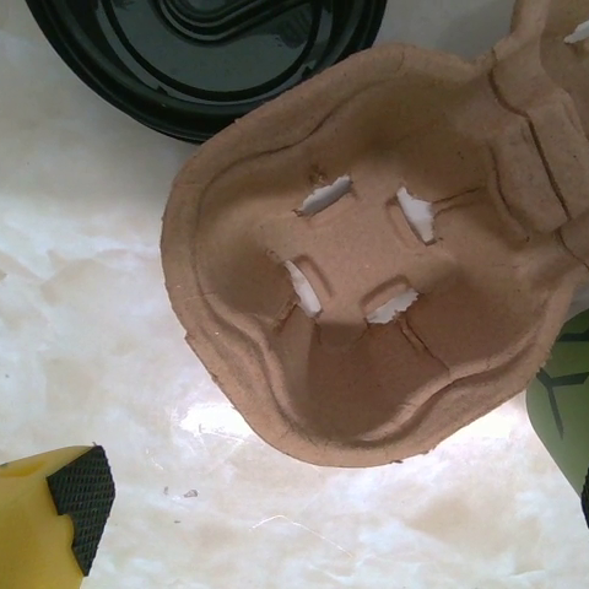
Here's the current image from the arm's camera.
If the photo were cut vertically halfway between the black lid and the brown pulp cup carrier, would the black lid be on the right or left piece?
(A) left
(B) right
A

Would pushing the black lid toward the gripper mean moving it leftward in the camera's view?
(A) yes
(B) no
B

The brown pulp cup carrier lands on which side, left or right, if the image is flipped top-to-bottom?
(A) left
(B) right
B

